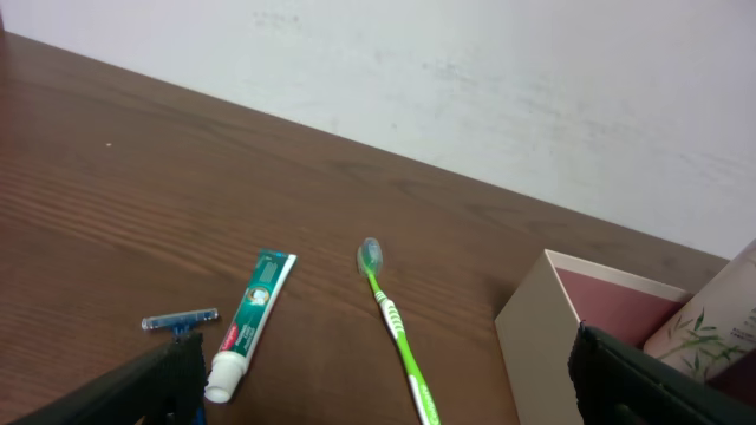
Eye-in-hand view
**Question:** Determine the left-right offset of the tube at pixel (274, 266) from the fingertips.
A) right by 3.5 inches
B) left by 3.5 inches
**Answer:** B)

**Question:** If the end effector travels 19 inches straight along where it's pointed, does it stop short of the tube at pixel (274, 266)?
A) No
B) Yes
**Answer:** A)

